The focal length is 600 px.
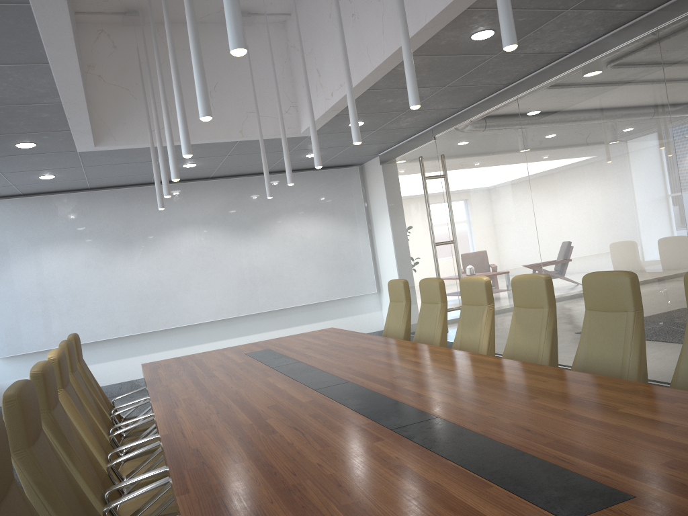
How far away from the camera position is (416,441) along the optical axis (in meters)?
2.65

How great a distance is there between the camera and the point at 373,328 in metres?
11.8

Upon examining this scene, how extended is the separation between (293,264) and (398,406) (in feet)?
25.9

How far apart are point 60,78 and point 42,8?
4.14ft

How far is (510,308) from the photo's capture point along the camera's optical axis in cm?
785

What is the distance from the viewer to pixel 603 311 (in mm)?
3940

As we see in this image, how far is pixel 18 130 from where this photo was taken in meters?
6.04

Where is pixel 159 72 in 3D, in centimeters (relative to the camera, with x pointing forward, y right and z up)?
(520, -161, 161)

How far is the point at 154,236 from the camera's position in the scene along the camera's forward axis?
1020cm

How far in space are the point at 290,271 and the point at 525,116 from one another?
540 cm

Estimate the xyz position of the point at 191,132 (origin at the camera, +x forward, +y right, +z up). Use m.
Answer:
(7.55, -1.94, 1.59)

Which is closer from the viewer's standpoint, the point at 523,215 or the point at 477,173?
the point at 523,215

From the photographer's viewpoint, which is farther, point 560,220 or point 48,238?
point 48,238

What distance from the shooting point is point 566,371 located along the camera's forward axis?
3487 mm

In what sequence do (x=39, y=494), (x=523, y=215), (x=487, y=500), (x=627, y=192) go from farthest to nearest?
(x=523, y=215)
(x=627, y=192)
(x=39, y=494)
(x=487, y=500)

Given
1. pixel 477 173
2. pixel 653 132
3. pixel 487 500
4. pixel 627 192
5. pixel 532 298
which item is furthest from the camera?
pixel 477 173

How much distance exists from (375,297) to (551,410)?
355 inches

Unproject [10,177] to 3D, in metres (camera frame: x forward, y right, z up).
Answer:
(8.20, -4.59, 1.10)

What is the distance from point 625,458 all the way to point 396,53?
415 cm

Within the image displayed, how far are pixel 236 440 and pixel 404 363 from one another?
5.61 ft

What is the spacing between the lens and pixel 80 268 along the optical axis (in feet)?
32.1

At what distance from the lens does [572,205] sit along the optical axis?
6544 mm

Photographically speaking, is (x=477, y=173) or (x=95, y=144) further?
(x=477, y=173)
